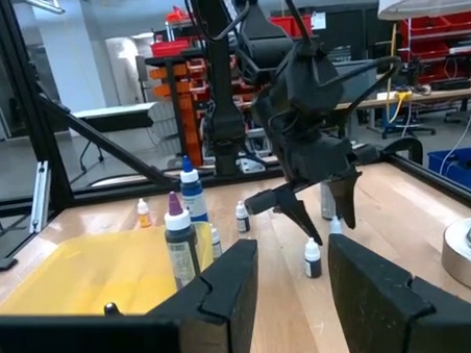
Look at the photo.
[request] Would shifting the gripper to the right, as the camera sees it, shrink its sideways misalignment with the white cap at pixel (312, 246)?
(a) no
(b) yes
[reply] b
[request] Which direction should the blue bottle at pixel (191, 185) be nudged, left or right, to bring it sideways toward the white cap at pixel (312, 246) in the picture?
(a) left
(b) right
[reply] b
